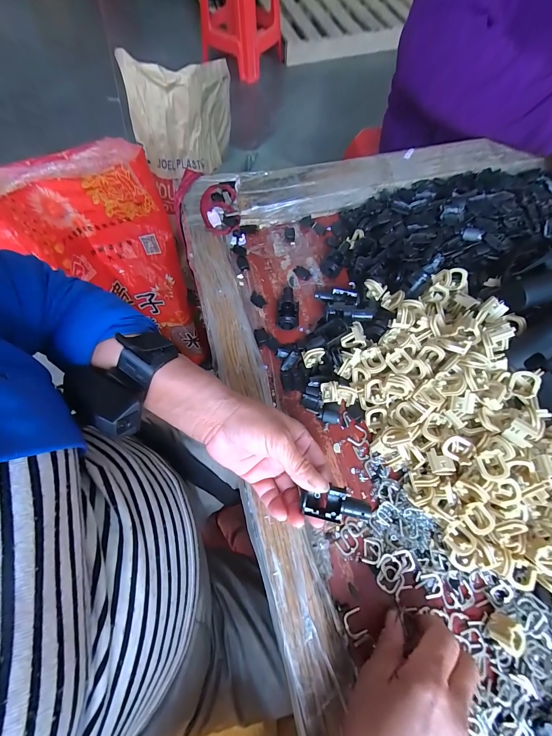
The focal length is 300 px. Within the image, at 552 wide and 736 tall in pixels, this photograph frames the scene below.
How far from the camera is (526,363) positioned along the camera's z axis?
277mm

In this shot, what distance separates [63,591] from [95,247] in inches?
30.40

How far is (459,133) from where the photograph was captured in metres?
0.466

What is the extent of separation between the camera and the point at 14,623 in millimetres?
129

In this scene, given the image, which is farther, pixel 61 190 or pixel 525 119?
pixel 61 190

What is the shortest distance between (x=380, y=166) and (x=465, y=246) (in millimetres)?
176

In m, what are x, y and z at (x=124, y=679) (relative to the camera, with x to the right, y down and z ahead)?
(-0.107, 0.220, 0.209)

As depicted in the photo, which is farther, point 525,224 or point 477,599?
point 525,224

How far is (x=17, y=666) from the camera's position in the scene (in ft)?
0.408

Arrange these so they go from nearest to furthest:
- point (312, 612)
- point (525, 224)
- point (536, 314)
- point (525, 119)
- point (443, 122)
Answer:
point (312, 612), point (536, 314), point (525, 224), point (525, 119), point (443, 122)

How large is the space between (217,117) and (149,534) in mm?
1040

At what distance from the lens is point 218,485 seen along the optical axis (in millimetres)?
389

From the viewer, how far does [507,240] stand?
13.66 inches

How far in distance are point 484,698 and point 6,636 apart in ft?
1.085

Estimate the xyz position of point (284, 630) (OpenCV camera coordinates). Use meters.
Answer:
(0.007, 0.208, 0.234)

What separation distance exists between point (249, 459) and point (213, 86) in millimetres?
933

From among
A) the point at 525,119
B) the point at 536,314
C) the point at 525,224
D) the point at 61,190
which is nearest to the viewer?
the point at 536,314

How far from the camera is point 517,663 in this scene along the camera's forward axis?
0.789ft

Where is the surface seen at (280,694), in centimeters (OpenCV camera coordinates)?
(0.5, 35.8, 32.4)

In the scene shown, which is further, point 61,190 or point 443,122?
point 61,190

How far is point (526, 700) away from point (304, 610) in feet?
0.600

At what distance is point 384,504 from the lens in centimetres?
28.3

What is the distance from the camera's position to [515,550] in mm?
256
